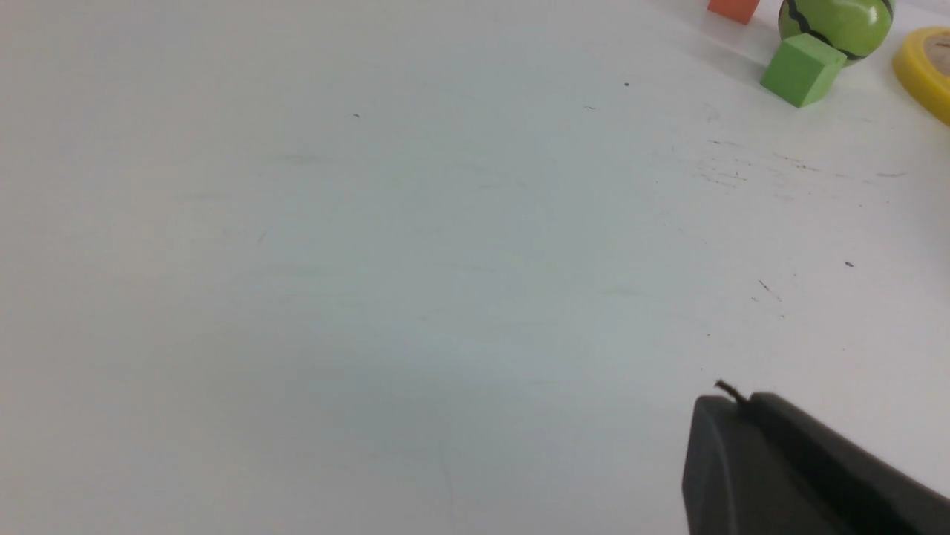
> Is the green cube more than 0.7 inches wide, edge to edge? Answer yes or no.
Yes.
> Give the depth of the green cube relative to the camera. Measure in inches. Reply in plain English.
It's roughly 17.8 inches from the lens.
